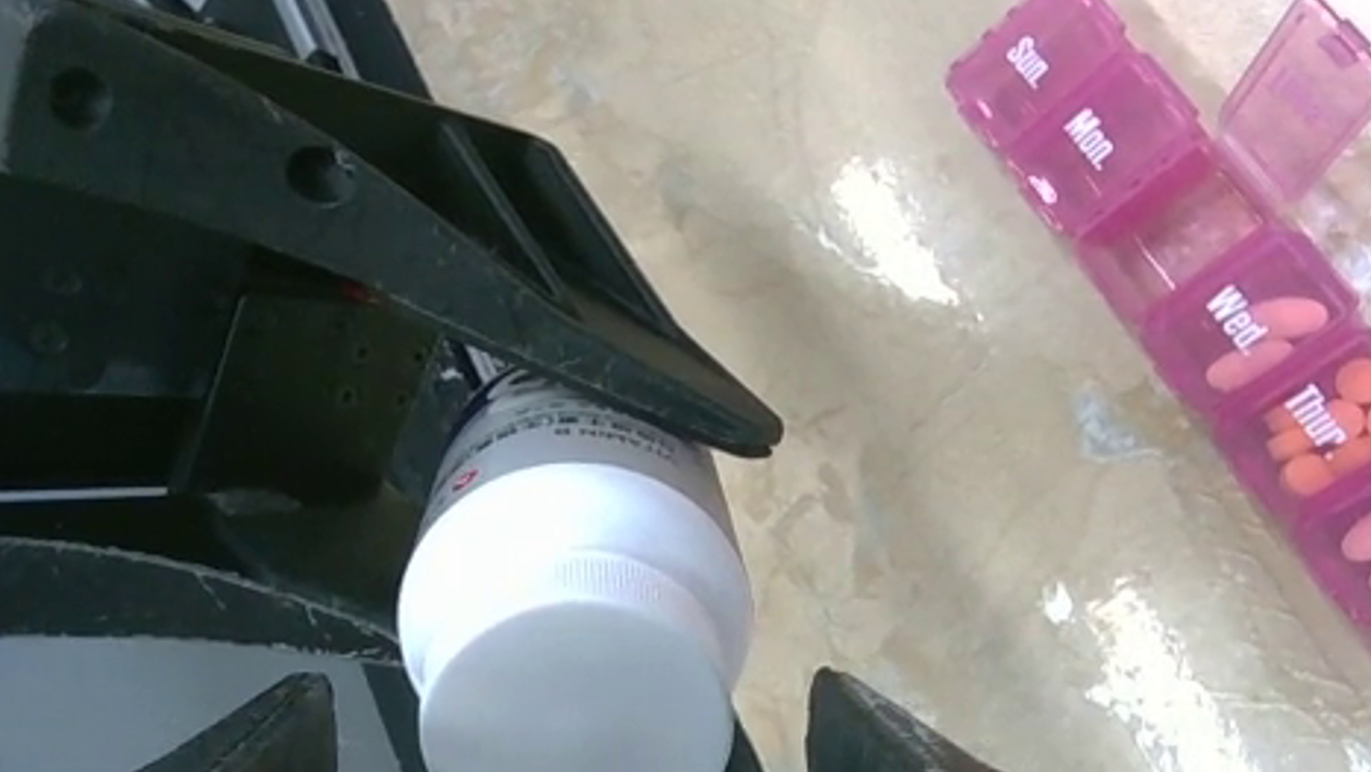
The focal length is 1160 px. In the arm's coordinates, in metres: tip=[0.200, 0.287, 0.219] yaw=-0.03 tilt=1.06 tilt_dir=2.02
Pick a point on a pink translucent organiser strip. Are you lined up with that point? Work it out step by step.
Pink translucent organiser strip: pixel (1322, 415)
Going straight down, the gripper lands at: (567, 696)
Gap right in the picture: about 0.063 m
Gap up in the picture: about 0.050 m
Picture right, in the arm's axes = (cos(yaw), sin(yaw)) = (cos(-0.03), sin(-0.03)) = (1.000, -0.030)
Picture up, in the arm's axes = (-sin(yaw), cos(yaw)) = (0.030, 1.000)
Move = gap right * picture right + gap up * picture up = 0.063 * (1.000, -0.030) + 0.050 * (0.030, 1.000) = (0.065, 0.048) m
Goal = tip + move = (0.200, 0.287) + (0.065, 0.048) = (0.265, 0.335) m
Distance to move = sqrt(0.065^2 + 0.048^2) = 0.081 m
Lined up (within 0.02 m)? 0.081 >= 0.02, so no
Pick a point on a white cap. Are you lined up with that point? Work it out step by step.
White cap: pixel (576, 729)
Going straight down, the gripper lands at: (567, 696)
Gap right in the picture: about 0.004 m
Gap up in the picture: about -0.004 m
Picture right, in the arm's axes = (cos(yaw), sin(yaw)) = (cos(-0.03), sin(-0.03)) = (1.000, -0.030)
Picture up, in the arm's axes = (-sin(yaw), cos(yaw)) = (0.030, 1.000)
Move = gap right * picture right + gap up * picture up = 0.004 * (1.000, -0.030) + (-0.004) * (0.030, 1.000) = (0.004, -0.004) m
Goal = tip + move = (0.200, 0.287) + (0.004, -0.004) = (0.204, 0.283) m
Distance to move = sqrt(0.004^2 + (-0.004)^2) = 0.006 m
Lined up (within 0.02 m)? 0.006 < 0.02, so yes
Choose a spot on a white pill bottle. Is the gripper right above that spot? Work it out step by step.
White pill bottle: pixel (576, 585)
Going straight down, the gripper lands at: (567, 696)
Gap right in the picture: about 0.008 m
Gap up in the picture: about 0.014 m
Picture right, in the arm's axes = (cos(yaw), sin(yaw)) = (cos(-0.03), sin(-0.03)) = (1.000, -0.030)
Picture up, in the arm's axes = (-sin(yaw), cos(yaw)) = (0.030, 1.000)
Move = gap right * picture right + gap up * picture up = 0.008 * (1.000, -0.030) + 0.014 * (0.030, 1.000) = (0.008, 0.014) m
Goal = tip + move = (0.200, 0.287) + (0.008, 0.014) = (0.208, 0.301) m
Distance to move = sqrt(0.008^2 + 0.014^2) = 0.016 m
Lined up (within 0.02 m)? 0.016 < 0.02, so yes
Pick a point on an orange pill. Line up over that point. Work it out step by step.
Orange pill: pixel (1366, 377)
Going straight down, the gripper lands at: (567, 696)
Gap right in the picture: about 0.070 m
Gap up in the picture: about 0.057 m
Picture right, in the arm's axes = (cos(yaw), sin(yaw)) = (cos(-0.03), sin(-0.03)) = (1.000, -0.030)
Picture up, in the arm's axes = (-sin(yaw), cos(yaw)) = (0.030, 1.000)
Move = gap right * picture right + gap up * picture up = 0.070 * (1.000, -0.030) + 0.057 * (0.030, 1.000) = (0.072, 0.055) m
Goal = tip + move = (0.200, 0.287) + (0.072, 0.055) = (0.272, 0.342) m
Distance to move = sqrt(0.072^2 + 0.055^2) = 0.091 m
Lined up to begin with (within 0.02 m)? 0.091 >= 0.02, so no
